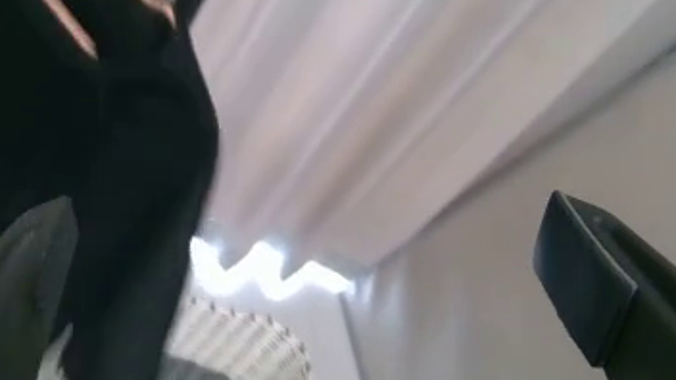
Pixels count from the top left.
[request] I'm wondering how far the spot at pixel (617, 352) is from the spot at pixel (231, 269). [feet] Leave out the unit.
[reply] 5
[request] Straight-line distance, the spot at pixel (509, 89) to the spot at pixel (58, 41)? [feet] Leave out the unit.
[reply] 3
[request] For my depth test, please say which of the spot at pixel (452, 70) and the spot at pixel (231, 269) is the farther object.
[reply] spot at pixel (231, 269)
[request] camera to the spot at pixel (613, 141) distance pls
[feet] Leave out the unit.
[reply] 4
[request] Depth-wise, which is further back, the spot at pixel (617, 352) or the spot at pixel (486, 135)?
[reply] spot at pixel (486, 135)
[request] What's the depth of the spot at pixel (509, 89) in this frame? [feet] Leave out the unit.
[reply] 4
[request] Q: distance between the spot at pixel (613, 141) and the spot at pixel (452, 70)? [feet] Leave out the unit.
[reply] 1
[request] Estimate the camera's range to the spot at pixel (58, 41). [feet] Leave out the unit.
[reply] 1
